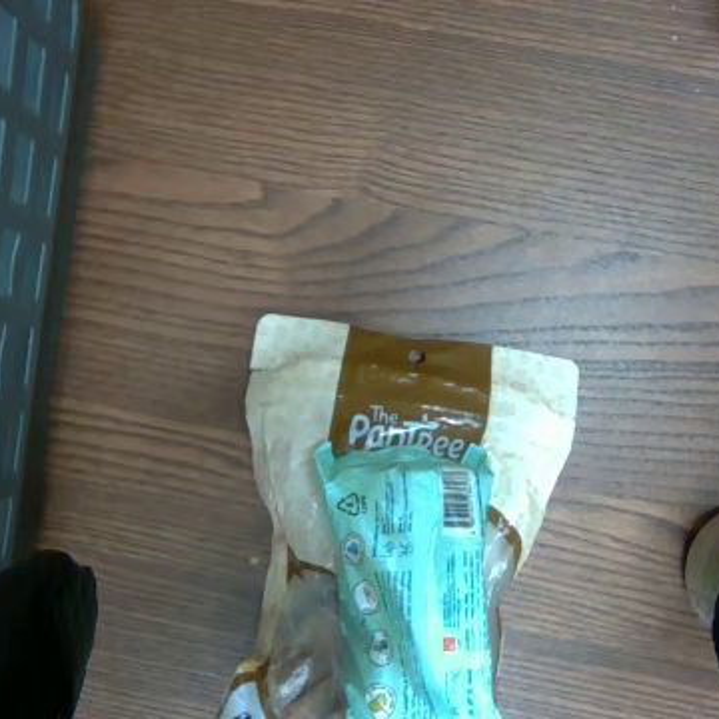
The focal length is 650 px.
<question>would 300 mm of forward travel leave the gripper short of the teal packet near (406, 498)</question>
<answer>No.</answer>
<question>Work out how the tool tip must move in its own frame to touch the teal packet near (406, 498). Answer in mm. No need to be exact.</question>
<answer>4 to the right / 95 down / 143 forward</answer>
